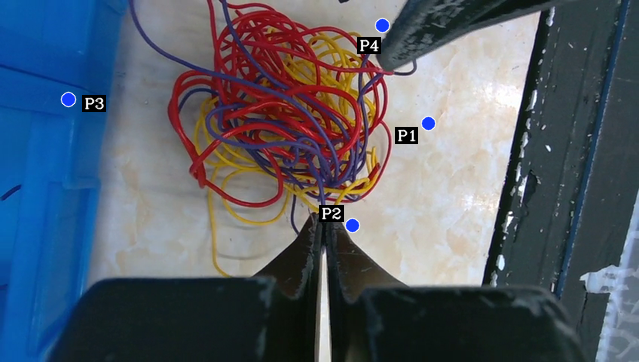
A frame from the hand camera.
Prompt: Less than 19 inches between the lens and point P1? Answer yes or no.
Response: Yes.

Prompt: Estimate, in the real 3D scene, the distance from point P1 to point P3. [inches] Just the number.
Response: 7.8

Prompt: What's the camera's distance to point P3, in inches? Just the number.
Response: 5.0

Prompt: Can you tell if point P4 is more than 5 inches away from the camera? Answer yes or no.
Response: Yes.

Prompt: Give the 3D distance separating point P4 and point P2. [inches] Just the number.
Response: 5.2

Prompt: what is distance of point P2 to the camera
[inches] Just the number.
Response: 8.7

